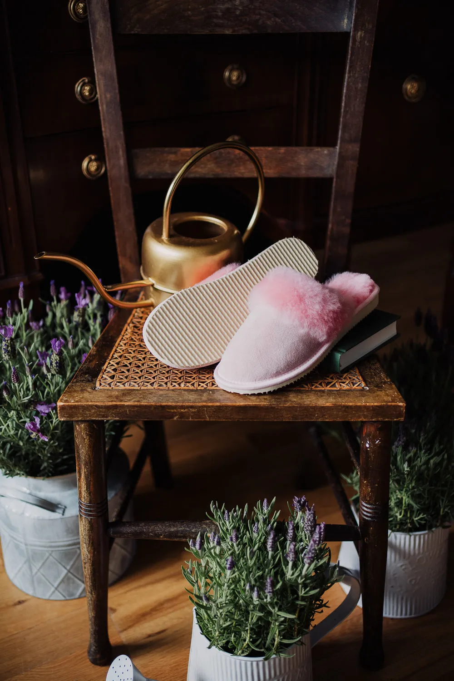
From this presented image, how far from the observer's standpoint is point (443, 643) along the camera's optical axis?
100 centimetres

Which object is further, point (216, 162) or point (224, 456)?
point (224, 456)

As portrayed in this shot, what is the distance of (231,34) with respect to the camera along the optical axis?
1.38 meters

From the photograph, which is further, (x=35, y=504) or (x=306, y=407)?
(x=35, y=504)

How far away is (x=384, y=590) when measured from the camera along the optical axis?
3.12 feet

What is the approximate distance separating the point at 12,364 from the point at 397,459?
0.59 m

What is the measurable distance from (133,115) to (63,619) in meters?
0.93

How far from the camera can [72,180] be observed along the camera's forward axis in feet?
4.35

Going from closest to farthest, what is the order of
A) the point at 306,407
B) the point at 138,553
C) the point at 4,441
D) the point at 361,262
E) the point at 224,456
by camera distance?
the point at 306,407 < the point at 4,441 < the point at 138,553 < the point at 224,456 < the point at 361,262

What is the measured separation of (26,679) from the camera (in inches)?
37.5

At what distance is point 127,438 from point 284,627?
841mm

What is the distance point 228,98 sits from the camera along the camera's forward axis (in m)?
1.42

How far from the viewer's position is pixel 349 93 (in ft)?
3.34

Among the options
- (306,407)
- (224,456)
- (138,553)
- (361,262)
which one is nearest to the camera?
(306,407)

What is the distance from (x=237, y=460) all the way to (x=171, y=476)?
15cm

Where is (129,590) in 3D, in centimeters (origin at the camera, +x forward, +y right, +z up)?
(111, -16, -41)

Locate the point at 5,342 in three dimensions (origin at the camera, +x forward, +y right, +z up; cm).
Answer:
(99, -33, 0)

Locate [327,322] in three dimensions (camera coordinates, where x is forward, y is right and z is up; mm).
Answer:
(813, 121, 22)

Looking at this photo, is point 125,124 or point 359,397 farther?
point 125,124

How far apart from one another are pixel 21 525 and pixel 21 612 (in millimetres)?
150

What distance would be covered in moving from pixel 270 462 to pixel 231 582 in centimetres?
67

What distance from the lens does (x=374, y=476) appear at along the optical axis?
2.75ft

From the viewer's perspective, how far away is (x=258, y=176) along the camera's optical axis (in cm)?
101
